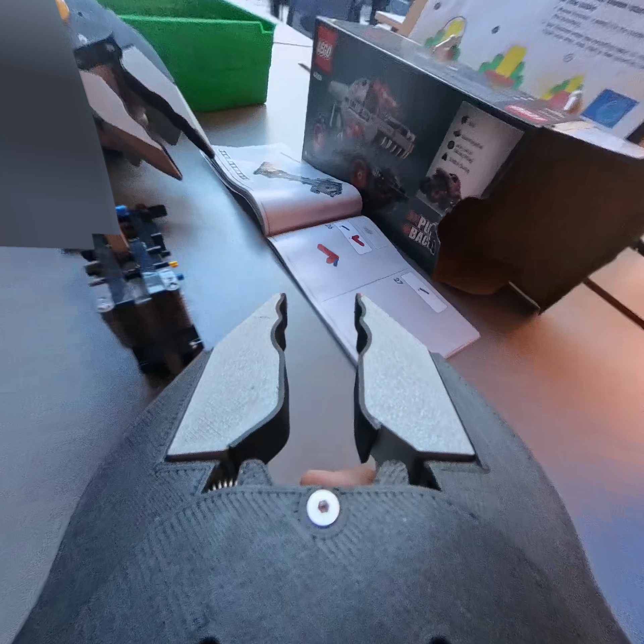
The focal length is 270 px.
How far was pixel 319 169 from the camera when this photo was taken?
36.9cm

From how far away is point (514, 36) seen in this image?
0.944 ft

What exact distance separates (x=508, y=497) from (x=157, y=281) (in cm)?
17.0

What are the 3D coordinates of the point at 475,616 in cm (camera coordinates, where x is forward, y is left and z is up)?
(3.8, -2.2, -4.2)

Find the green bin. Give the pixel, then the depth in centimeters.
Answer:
[209,59], 37.6 centimeters

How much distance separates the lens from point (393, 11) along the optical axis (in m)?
4.094

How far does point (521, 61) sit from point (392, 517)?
0.439 meters

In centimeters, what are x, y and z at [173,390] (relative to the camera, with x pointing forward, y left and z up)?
(7.9, 4.3, -2.0)

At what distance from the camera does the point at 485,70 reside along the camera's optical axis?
306mm

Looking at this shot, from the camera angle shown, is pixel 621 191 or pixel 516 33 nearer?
pixel 621 191

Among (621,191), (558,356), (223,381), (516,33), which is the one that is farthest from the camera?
(516,33)

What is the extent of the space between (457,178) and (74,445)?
329 millimetres

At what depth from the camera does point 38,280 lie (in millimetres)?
209

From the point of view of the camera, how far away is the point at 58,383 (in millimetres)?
170

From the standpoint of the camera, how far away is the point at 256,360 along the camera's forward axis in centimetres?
9.0

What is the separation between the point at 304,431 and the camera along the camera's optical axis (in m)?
0.179

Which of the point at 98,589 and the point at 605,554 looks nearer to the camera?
the point at 98,589

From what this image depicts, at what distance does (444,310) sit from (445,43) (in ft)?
1.063
